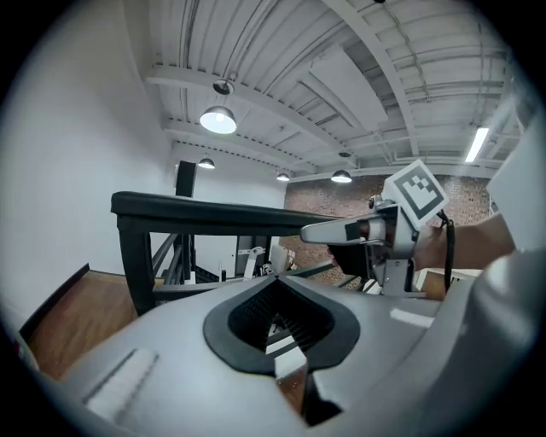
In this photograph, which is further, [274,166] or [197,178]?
[274,166]

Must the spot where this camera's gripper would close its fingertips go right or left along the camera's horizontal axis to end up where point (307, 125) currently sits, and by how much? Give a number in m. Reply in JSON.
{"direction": "right", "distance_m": 0.726}

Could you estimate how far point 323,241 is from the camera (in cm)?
16.1

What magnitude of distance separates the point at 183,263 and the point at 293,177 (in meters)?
6.512

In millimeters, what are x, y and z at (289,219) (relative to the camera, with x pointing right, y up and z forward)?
(47, -16, 371)

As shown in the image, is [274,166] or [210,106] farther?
[274,166]

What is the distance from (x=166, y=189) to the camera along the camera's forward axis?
12.995ft

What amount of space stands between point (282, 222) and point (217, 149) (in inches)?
223.35

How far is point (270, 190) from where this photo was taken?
250.37 inches

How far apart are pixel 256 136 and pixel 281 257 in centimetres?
564.6

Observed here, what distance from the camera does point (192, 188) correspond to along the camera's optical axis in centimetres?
111.7

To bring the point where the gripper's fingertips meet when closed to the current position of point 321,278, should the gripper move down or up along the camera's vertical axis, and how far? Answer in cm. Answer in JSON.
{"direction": "down", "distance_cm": 254.7}

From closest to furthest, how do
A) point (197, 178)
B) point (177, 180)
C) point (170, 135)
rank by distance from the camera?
point (177, 180), point (170, 135), point (197, 178)

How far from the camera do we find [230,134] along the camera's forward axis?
11.236 feet

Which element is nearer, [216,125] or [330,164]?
[216,125]

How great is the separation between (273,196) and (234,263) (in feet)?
12.662

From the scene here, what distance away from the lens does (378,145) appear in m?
2.250

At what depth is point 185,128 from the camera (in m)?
2.739

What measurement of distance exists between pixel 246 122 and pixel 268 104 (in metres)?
1.174

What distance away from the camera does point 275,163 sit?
5924 millimetres

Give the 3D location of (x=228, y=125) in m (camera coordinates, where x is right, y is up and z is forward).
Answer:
(-0.630, 1.226, 1.528)

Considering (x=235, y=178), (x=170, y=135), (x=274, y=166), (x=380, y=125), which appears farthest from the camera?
(x=274, y=166)

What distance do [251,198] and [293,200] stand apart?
87.50 inches

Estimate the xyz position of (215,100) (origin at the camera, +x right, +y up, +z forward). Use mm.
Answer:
(-1202, 2356, 2002)

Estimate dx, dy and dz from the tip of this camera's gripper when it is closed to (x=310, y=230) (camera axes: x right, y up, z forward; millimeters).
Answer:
(44, 30, 64)

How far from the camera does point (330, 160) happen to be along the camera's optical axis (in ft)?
14.837

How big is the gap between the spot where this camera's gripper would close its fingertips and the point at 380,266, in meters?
0.123
